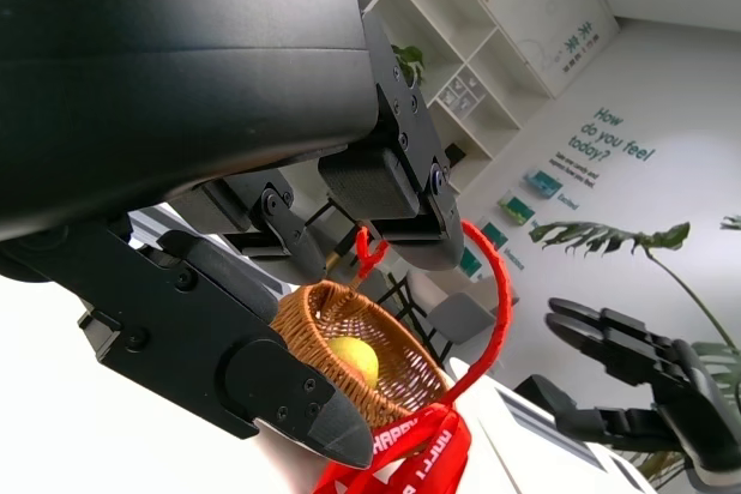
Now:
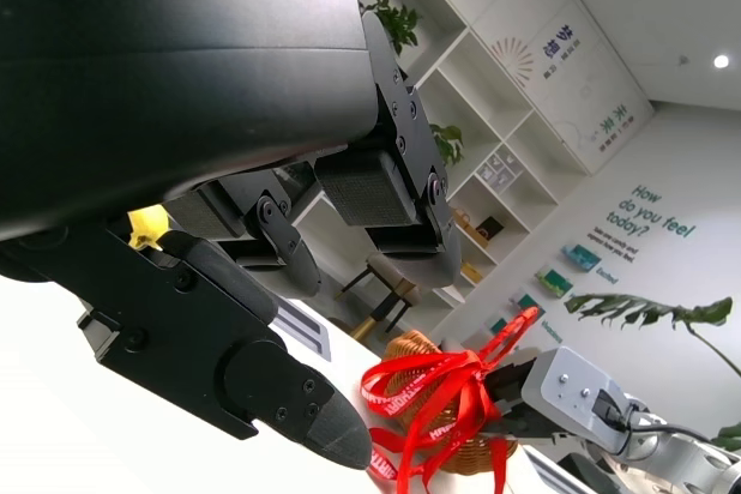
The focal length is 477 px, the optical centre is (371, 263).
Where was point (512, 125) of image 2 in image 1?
[475, 45]
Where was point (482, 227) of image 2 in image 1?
[444, 154]
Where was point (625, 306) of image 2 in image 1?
[588, 234]
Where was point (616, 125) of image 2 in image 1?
[581, 44]
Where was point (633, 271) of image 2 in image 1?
[593, 196]
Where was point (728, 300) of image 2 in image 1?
[686, 225]
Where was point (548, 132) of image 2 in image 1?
[512, 52]
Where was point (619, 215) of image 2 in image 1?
[581, 139]
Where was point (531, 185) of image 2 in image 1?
[494, 109]
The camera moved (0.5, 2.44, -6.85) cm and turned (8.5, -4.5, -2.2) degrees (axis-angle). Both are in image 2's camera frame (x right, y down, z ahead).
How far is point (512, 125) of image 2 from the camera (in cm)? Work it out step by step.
Match in image 1: (475, 45)
Lens distortion: small
With the camera's turn undone = (475, 45) rotated by (-8.5, 4.5, 2.2) degrees = (515, 127)
Shift in x = 515 - 512 = 3 px, too small to triangulate
Estimated depth ≈ 386.0 cm
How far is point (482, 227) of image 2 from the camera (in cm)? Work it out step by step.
Match in image 1: (444, 154)
Lens distortion: small
With the camera's turn undone = (444, 154) rotated by (-8.5, 4.5, 2.2) degrees = (484, 229)
Shift in x = 484 - 482 = 2 px, too small to triangulate
Estimated depth ≈ 445.1 cm
